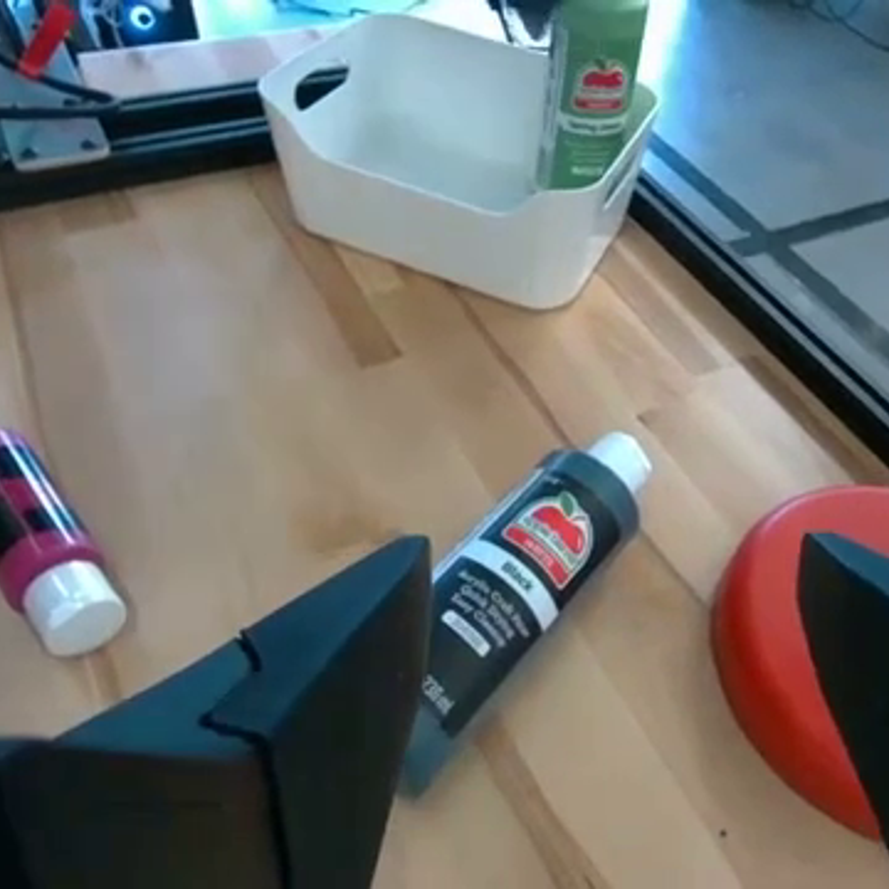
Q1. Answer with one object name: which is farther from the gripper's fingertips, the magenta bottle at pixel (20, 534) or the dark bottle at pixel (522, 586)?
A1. the magenta bottle

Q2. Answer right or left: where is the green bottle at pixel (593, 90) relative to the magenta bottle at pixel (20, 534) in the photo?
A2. right

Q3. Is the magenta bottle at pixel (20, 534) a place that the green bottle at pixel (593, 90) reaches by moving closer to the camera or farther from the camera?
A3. closer

